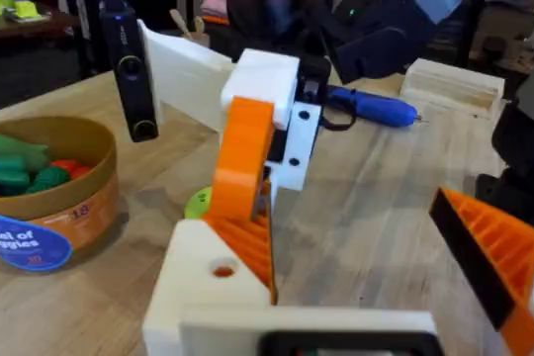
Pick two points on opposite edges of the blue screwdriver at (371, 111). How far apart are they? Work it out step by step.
Real span ≈ 4.4 cm
Edges: (370, 120), (375, 95)
Apparent span = √((375 - 370)² + (120 - 95)²) = 25 px
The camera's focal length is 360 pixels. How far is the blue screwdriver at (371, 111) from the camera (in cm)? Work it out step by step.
Depth = focal length · real span / apparent span = 360 · 4.4 / 25 = 63.4 cm
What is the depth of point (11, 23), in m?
1.289
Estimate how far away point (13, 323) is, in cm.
29.3
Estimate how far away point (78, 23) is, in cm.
145.4
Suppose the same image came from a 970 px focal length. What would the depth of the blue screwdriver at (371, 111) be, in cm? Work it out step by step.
Depth = focal length · real span / apparent span = 970 · 4.4 / 25 = 170.7 cm
